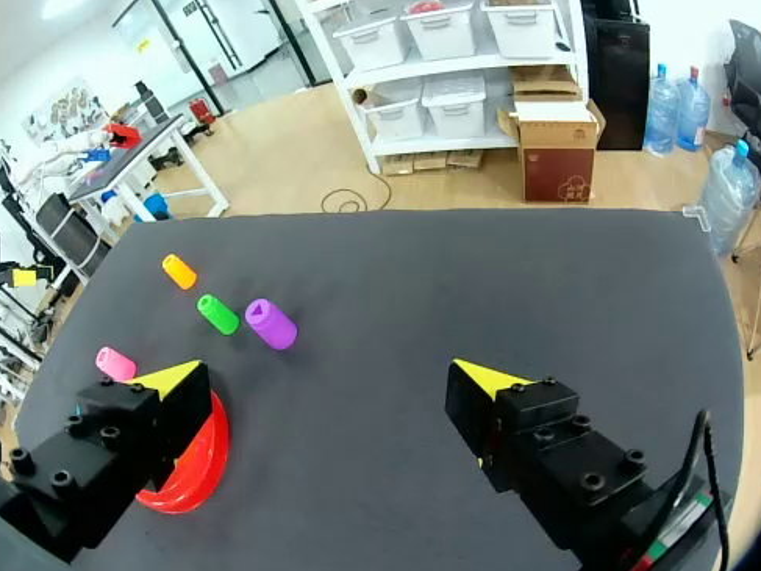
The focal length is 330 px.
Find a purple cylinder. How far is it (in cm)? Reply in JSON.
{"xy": [271, 324], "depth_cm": 33.2}
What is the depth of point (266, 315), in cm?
32.8
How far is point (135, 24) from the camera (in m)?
3.337
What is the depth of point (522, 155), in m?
1.173
